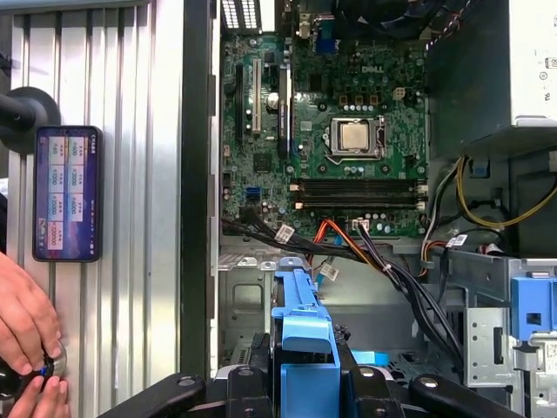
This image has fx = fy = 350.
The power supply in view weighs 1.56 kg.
**Estimate the distance from the camera to the phone at (69, 194). (Unit: inches) Just the number.**
16.4

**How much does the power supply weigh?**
1.56 kg

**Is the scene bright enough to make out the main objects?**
Yes, the scene is lit well enough to make out the main objects clearly.

**How much distance lies between the spot at pixel (117, 316) and the spot at pixel (87, 74), point to point? (Unit: inches) Just the number.**
12.1

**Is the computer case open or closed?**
The computer case is open, with its insides showing.

**Distance between the spot at pixel (92, 102) and the phone at (69, 194) please
(Unit: inches) Just the number.**
4.7

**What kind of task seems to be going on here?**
Working on a desktop computer's internal parts.

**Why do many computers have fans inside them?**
Fans move air through the computer to carry heat away from its parts.

